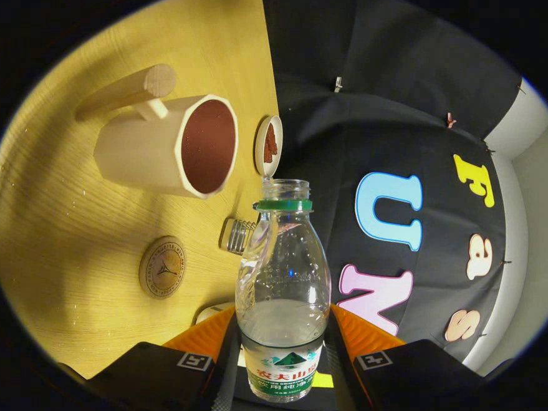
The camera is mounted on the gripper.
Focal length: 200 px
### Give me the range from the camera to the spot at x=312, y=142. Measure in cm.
about 81.9 centimeters

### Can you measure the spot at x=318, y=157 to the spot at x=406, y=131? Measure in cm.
about 51.9 centimeters

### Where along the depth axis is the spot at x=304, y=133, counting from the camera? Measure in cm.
about 83.9 centimeters

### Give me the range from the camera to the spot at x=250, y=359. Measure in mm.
about 97 millimeters

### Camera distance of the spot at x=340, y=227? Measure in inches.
about 26.2 inches

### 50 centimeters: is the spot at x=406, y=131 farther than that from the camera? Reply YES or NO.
YES

